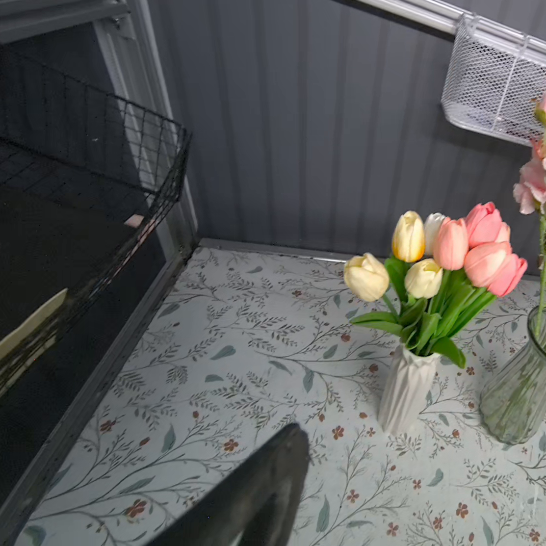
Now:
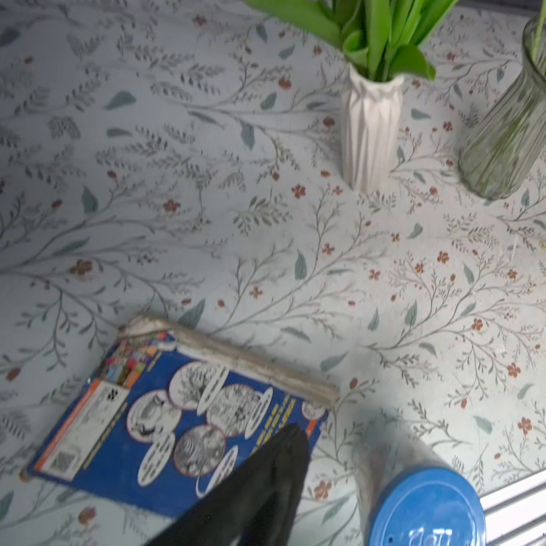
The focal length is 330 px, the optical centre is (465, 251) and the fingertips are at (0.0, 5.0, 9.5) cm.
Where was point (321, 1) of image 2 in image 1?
[393, 312]
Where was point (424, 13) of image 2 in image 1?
[458, 318]
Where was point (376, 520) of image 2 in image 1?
out of view
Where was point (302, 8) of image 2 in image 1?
[381, 319]
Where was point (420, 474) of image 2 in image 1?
out of view
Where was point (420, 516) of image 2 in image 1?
out of view
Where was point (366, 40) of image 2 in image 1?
[419, 337]
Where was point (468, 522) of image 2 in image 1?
out of view
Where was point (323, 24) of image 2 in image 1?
[393, 326]
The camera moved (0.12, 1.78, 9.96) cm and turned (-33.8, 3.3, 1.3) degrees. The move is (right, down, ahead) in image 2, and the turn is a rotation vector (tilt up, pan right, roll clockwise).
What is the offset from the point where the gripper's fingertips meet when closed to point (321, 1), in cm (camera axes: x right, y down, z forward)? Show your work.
In image 1: (393, 312)
Lens distortion: small, but non-square pixels can throw off triangulation
Depth by eye ~ 22.4 cm
Right of the camera ~ -9.8 cm
Down from the camera ~ -15.9 cm
Offset = (right, down, depth) - fingertips = (-9.8, -15.9, 22.4) - (0.0, 5.0, 9.5) = (-9.8, -20.9, 12.9) cm
If I closed now, would that point be between the fingertips? no
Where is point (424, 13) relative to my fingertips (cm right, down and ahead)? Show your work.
In image 1: (458, 318)
Lens distortion: small, but non-square pixels can throw off triangulation
Depth by eye ~ 24.2 cm
Right of the camera ~ -3.0 cm
Down from the camera ~ -16.4 cm
Offset = (right, down, depth) - fingertips = (-3.0, -16.4, 24.2) - (0.0, 5.0, 9.5) = (-3.0, -21.4, 14.7) cm
If I closed now, would that point be between the fingertips? no
